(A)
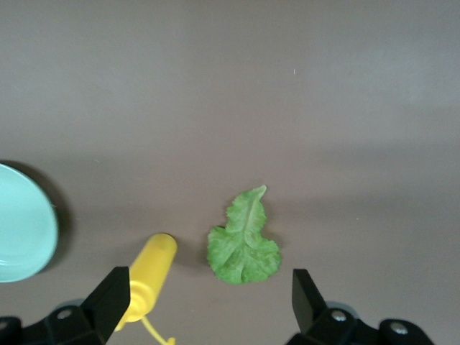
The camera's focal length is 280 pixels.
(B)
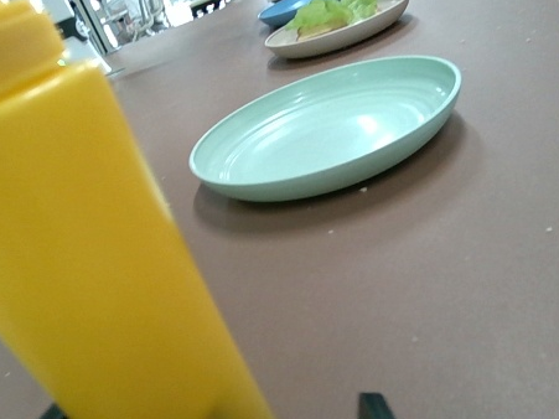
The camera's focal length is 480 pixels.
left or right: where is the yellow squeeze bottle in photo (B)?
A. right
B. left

B

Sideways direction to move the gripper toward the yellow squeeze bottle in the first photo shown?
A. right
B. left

B

